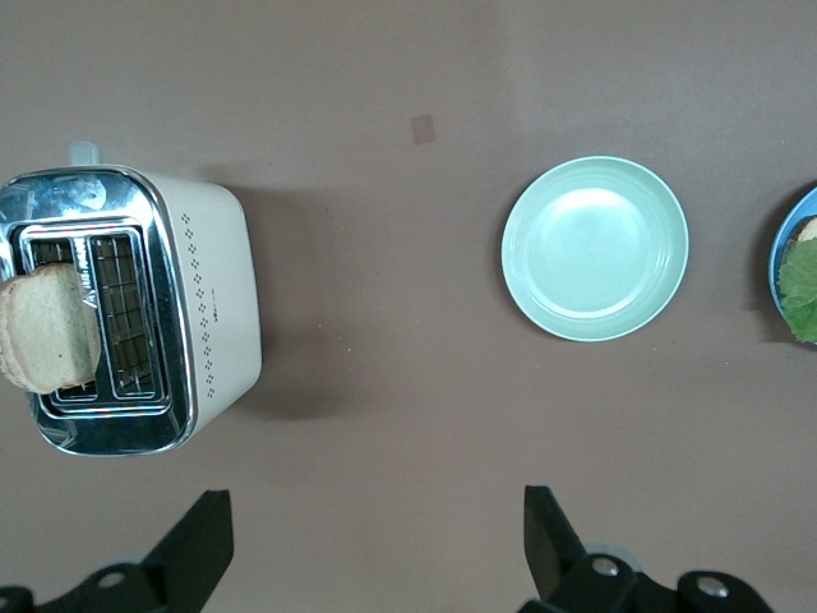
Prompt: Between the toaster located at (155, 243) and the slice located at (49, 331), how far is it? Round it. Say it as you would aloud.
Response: eleven centimetres

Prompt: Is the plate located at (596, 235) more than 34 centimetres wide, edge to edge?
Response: no

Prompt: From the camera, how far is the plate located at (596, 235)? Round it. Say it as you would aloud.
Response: fifty-five centimetres

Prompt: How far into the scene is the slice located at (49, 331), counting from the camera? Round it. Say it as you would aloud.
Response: forty centimetres

